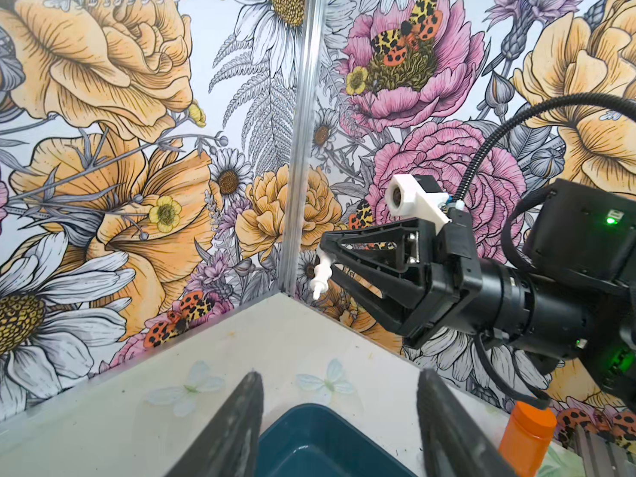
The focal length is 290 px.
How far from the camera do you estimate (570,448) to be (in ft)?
1.652

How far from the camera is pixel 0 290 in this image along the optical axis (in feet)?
1.399

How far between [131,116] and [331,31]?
0.482 meters

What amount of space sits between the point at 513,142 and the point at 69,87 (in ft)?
2.333

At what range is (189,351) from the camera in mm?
611

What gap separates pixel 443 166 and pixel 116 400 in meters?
0.704

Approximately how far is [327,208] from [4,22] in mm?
605

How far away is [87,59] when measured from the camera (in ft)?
1.385

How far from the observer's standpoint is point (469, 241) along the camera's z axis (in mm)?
189

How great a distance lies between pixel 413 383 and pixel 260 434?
1.969ft

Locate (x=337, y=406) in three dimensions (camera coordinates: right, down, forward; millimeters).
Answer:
(37, 276, 524)

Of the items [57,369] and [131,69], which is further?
[57,369]

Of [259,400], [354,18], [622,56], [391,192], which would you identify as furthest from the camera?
[354,18]

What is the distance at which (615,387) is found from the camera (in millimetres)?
181

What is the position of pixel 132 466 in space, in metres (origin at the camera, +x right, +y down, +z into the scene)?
(-0.239, 0.278, 0.415)

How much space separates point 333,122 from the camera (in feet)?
2.396

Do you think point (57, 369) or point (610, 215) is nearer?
point (610, 215)

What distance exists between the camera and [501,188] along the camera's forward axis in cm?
53.2

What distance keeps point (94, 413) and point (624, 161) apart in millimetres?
902

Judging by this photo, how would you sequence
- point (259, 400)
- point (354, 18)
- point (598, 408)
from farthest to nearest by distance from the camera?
point (354, 18) → point (598, 408) → point (259, 400)

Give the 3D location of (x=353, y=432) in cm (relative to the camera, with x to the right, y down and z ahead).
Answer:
(5.1, 25.4, 41.7)

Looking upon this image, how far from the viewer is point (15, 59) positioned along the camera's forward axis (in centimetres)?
37.2

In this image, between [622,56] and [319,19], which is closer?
[622,56]
